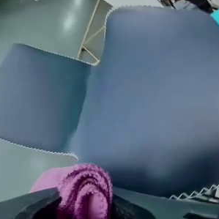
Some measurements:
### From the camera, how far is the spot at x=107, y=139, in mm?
236 mm

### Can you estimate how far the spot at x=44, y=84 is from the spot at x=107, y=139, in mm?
294 mm

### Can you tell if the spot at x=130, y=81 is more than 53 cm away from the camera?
no

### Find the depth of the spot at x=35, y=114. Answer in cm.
30.9 cm

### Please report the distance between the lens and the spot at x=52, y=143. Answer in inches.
12.3 in

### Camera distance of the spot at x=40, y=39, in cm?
84.4 cm

